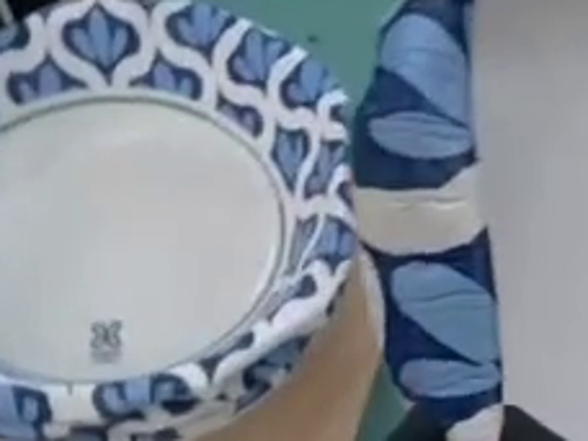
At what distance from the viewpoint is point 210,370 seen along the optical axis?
0.830 ft

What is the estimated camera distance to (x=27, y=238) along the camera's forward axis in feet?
1.128

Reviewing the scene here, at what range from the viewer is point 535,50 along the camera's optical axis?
0.159m

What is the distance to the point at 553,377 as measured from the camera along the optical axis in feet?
0.509

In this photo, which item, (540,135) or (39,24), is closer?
(540,135)

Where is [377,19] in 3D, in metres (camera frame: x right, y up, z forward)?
(0.051, 0.118, 0.504)

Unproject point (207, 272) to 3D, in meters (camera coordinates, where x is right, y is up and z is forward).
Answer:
(-0.033, -0.021, 0.336)

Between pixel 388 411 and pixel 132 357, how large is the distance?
0.371 feet

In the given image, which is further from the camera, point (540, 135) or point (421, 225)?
point (540, 135)

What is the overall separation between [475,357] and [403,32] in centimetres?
3.7

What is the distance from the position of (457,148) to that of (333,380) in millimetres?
255

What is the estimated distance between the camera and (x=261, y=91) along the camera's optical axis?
0.349 metres

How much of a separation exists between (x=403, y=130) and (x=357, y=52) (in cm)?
40.7

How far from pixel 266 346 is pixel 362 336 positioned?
9.6 centimetres

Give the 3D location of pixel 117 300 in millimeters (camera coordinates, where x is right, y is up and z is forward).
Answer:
(-66, -31, 328)

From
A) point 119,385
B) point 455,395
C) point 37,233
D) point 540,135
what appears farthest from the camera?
point 37,233

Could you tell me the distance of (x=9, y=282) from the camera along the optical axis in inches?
13.03

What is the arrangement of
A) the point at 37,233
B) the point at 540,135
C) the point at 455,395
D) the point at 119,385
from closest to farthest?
the point at 455,395
the point at 540,135
the point at 119,385
the point at 37,233

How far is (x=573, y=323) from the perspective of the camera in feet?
0.524

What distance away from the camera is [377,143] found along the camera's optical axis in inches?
3.58

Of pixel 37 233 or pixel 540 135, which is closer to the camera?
pixel 540 135

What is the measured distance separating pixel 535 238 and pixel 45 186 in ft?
0.810

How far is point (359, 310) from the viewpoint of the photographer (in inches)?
13.84
